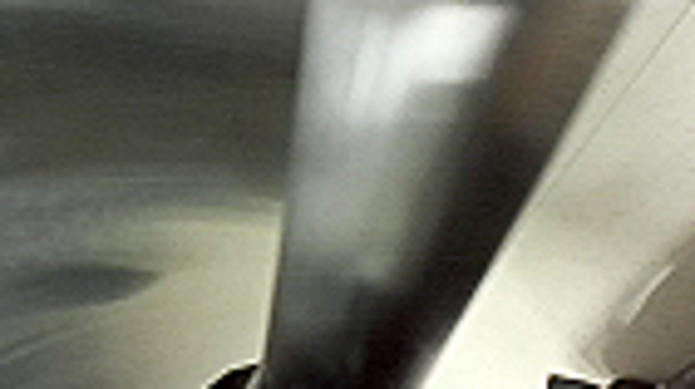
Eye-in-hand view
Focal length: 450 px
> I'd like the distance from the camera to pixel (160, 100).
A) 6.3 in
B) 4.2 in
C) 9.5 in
B
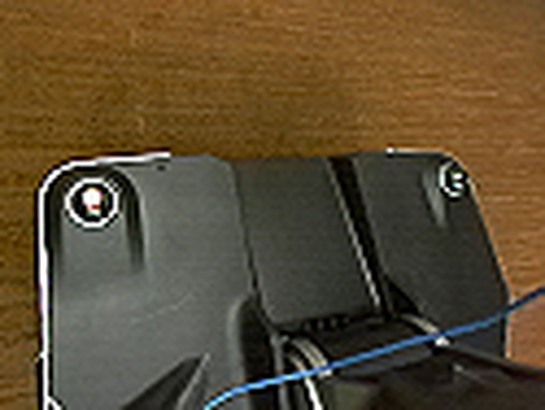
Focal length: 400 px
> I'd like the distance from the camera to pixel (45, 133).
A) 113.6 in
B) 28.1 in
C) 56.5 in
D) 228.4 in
B
